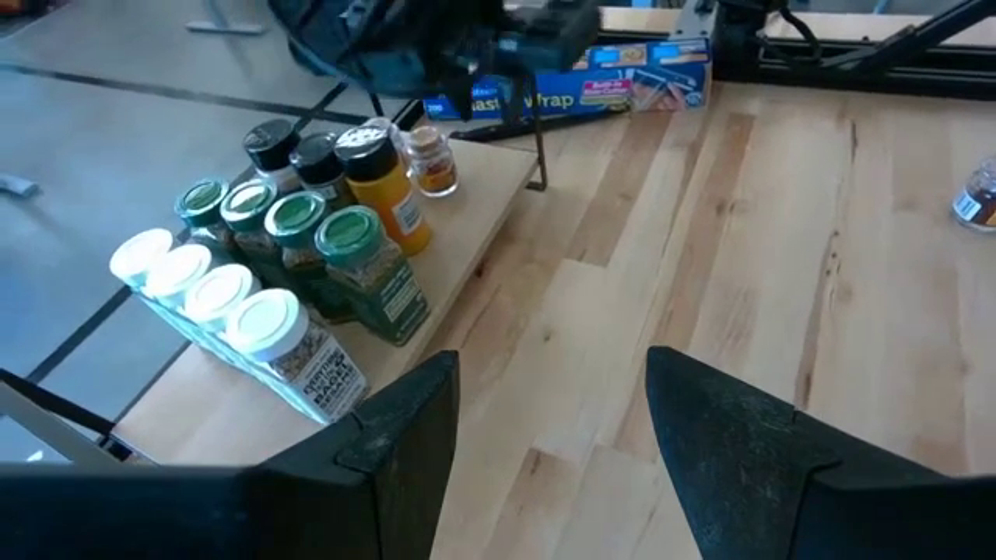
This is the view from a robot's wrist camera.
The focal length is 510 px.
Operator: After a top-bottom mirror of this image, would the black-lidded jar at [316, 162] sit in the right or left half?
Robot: left
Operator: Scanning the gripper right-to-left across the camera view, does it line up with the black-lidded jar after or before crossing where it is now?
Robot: after
